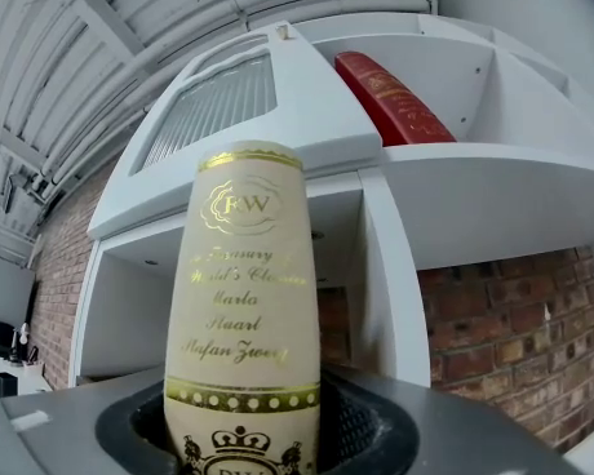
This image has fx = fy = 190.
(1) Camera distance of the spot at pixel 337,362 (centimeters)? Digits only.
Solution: 32.0
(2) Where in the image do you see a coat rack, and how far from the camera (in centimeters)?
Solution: no coat rack visible
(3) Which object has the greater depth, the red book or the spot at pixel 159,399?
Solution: red book
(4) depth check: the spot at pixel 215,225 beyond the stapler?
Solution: not in view
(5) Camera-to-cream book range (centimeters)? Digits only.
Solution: 5.1
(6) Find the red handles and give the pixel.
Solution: no red handles visible
